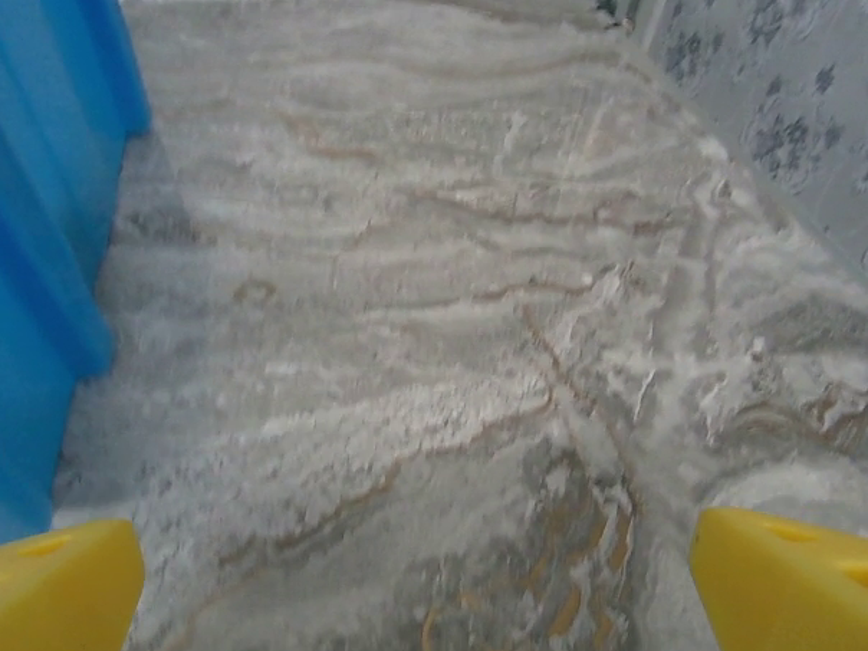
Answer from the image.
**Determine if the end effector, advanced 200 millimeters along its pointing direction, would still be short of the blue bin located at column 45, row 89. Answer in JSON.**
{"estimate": false}

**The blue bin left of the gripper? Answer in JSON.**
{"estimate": true}

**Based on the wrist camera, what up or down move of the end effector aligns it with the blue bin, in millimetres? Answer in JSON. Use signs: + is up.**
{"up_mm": 65}

